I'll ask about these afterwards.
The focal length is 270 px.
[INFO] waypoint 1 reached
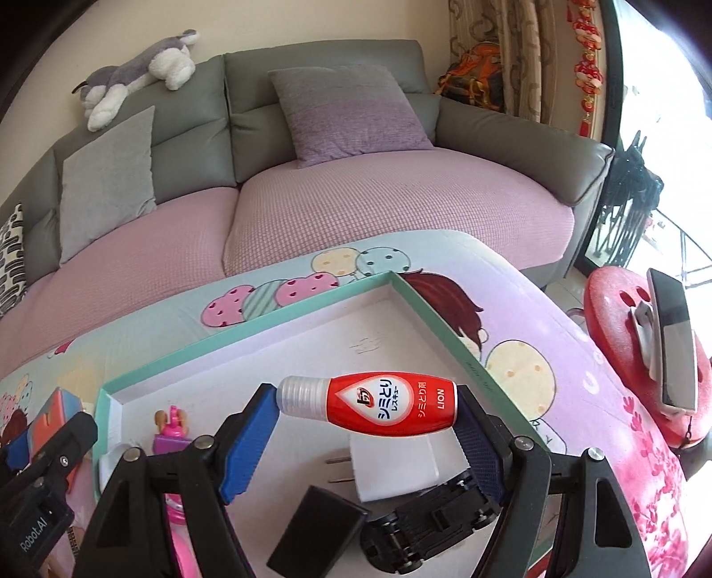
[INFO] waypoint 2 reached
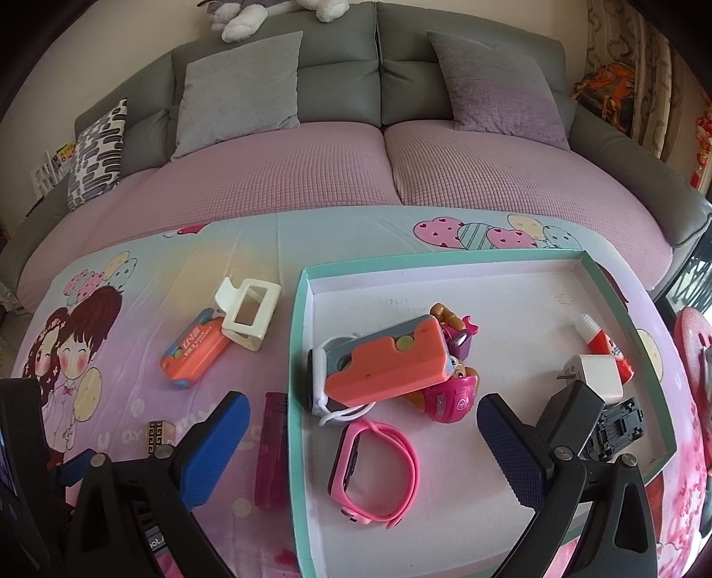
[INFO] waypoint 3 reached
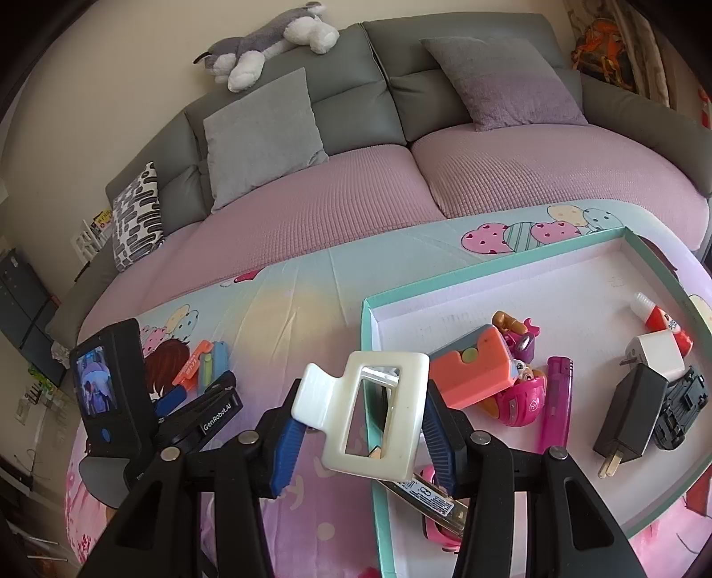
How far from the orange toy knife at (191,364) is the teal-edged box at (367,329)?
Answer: 21.2 centimeters
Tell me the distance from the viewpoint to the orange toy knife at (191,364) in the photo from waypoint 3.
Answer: 26.9 centimeters
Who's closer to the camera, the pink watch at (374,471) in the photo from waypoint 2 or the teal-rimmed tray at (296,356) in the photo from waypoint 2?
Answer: the pink watch
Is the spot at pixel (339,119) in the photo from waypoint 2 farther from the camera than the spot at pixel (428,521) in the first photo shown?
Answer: yes
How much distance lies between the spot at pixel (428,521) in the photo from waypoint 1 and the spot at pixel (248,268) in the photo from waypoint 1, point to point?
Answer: 37.1 centimeters
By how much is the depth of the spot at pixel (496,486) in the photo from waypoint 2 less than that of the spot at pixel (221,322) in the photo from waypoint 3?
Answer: 19.8 centimeters
